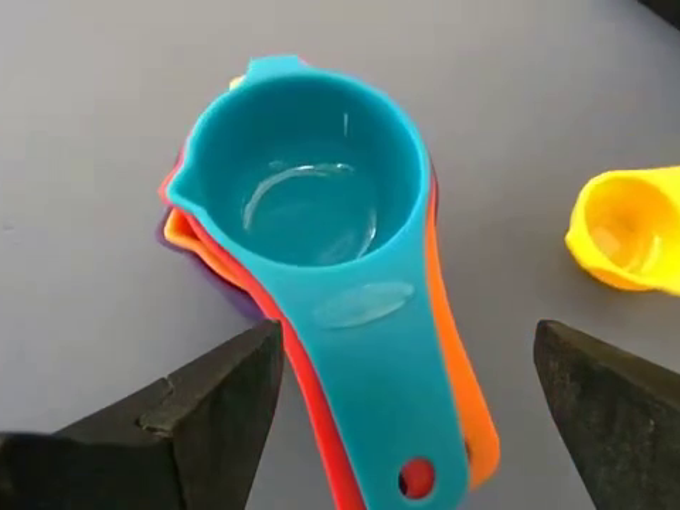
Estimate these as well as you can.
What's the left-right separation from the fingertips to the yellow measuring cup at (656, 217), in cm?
10.6 centimeters to the right

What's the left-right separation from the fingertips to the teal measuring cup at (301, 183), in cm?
3.3 centimeters to the left

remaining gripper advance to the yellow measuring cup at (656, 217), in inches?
3.3 inches

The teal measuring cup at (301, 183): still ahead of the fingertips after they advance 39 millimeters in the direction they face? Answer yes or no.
Yes

